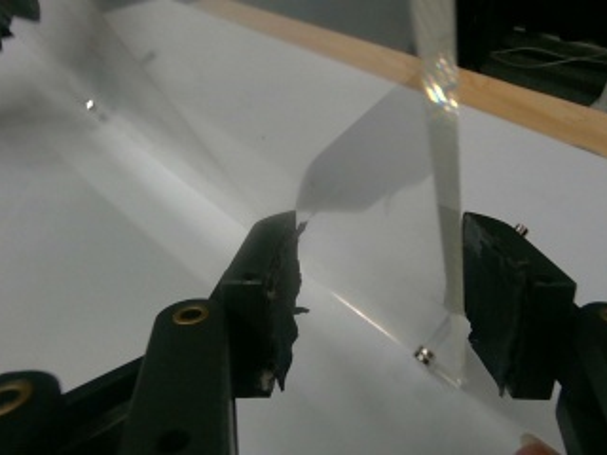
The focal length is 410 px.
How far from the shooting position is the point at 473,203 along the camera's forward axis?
22.7cm

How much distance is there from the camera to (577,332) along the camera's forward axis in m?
0.065

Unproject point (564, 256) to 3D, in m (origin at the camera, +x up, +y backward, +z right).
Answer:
(-0.015, -0.195, 0.130)

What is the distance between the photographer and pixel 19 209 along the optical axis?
26.2cm

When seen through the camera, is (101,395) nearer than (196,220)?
Yes

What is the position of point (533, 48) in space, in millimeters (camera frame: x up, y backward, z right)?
(787, -1721, 1011)

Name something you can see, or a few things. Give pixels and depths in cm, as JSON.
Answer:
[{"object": "small screw", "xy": [423, 353], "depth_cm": 16.7}]

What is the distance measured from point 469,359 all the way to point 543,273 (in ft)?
0.347

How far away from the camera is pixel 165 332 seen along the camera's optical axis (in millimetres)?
68

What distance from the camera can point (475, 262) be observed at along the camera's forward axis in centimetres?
9.3

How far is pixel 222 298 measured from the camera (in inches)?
3.01

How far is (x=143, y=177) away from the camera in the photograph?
0.273 meters

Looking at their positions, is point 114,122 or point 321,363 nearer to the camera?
point 321,363

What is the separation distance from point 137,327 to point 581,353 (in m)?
0.177

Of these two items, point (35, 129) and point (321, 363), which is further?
point (35, 129)

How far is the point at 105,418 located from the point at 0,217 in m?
0.248

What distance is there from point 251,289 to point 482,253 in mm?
52

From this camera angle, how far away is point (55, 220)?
0.822 ft
